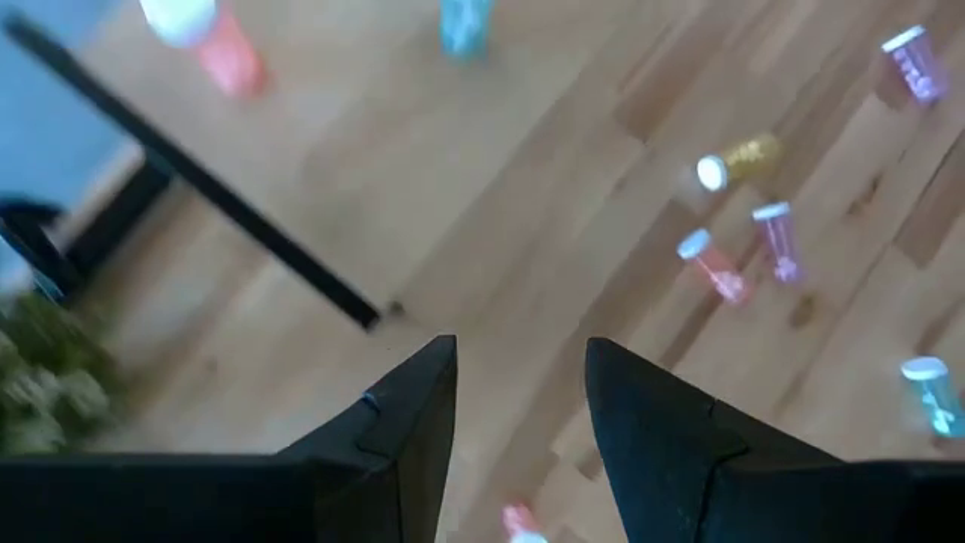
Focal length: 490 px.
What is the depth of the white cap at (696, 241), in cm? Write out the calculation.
True size ≈ 3.0 cm
Endpoints: (681, 257), (707, 230)
Size in pixels = √((707 - 681)² + (257 - 230)²) = 37 px
Depth = focal length × true size / size in pixels = 490 × 3.0 / 37 = 39.7 cm
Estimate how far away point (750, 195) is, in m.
0.415
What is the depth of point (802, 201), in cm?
41.9
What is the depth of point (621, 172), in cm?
40.7
